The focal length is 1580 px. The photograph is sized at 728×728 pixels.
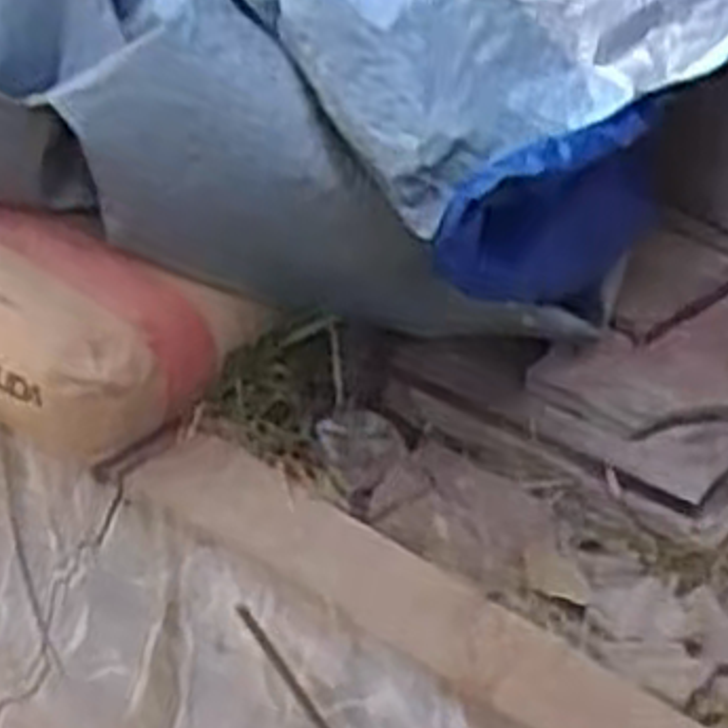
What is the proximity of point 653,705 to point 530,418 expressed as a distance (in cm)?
41.8

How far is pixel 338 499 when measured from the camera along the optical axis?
1554 mm

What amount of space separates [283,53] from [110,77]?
0.165 m

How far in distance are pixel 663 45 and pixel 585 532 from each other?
51.4 centimetres

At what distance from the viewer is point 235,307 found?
63.49 inches

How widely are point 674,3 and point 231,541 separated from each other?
757 millimetres

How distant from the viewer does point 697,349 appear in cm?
174.4

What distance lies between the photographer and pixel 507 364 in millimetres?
1687

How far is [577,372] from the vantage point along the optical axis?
168.6 cm

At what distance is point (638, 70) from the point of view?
5.406 ft

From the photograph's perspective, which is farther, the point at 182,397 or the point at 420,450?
the point at 420,450

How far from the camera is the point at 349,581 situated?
4.664ft

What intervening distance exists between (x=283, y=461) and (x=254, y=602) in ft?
0.626

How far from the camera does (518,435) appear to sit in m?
1.705

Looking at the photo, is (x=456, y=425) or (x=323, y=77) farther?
(x=456, y=425)

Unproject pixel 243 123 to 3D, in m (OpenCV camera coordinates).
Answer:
(-0.111, -0.222, 1.514)

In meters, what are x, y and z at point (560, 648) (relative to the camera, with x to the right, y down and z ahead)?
(0.177, 0.257, 1.407)

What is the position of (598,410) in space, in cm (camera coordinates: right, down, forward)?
(25.0, 5.0, 168.6)

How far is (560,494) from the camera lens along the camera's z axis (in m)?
1.656

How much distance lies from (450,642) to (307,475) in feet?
0.911
